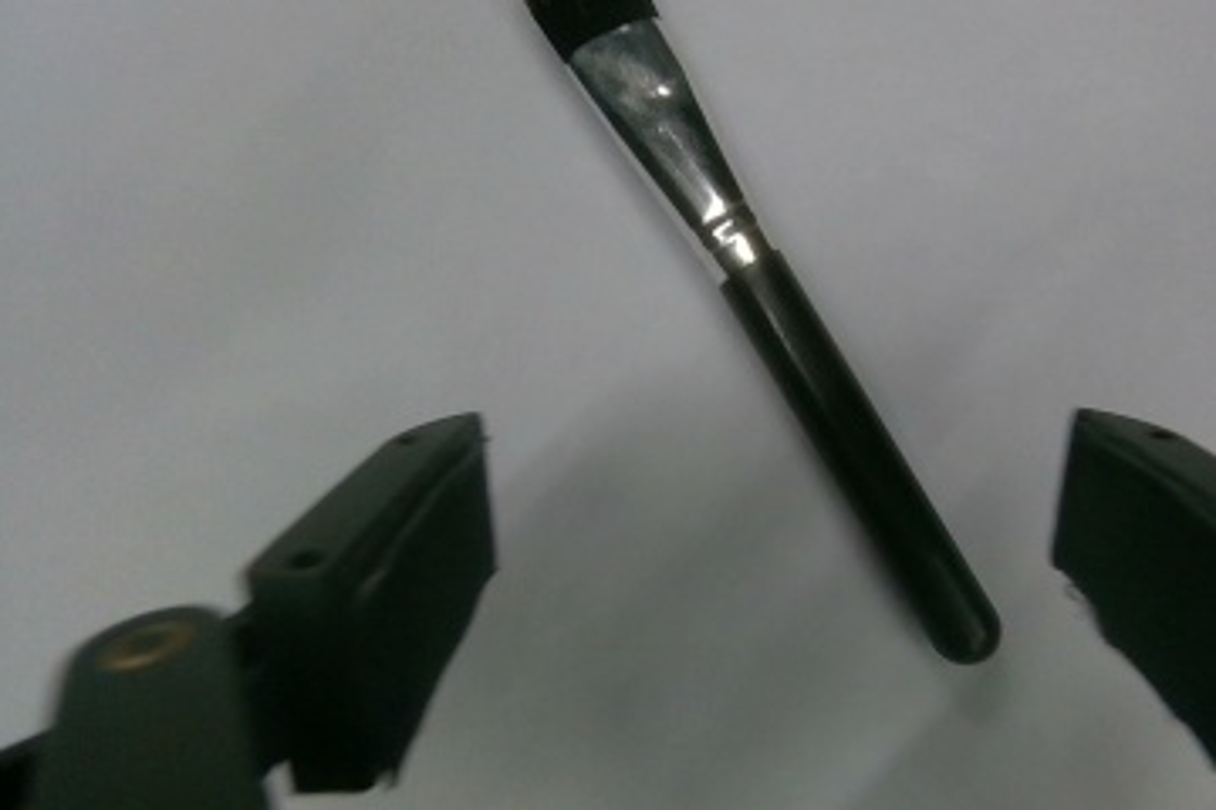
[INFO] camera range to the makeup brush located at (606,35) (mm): 123
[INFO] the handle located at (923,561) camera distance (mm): 119
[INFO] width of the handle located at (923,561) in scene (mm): 11
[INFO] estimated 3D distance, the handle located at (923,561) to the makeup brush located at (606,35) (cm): 10.3
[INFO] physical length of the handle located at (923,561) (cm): 7.5
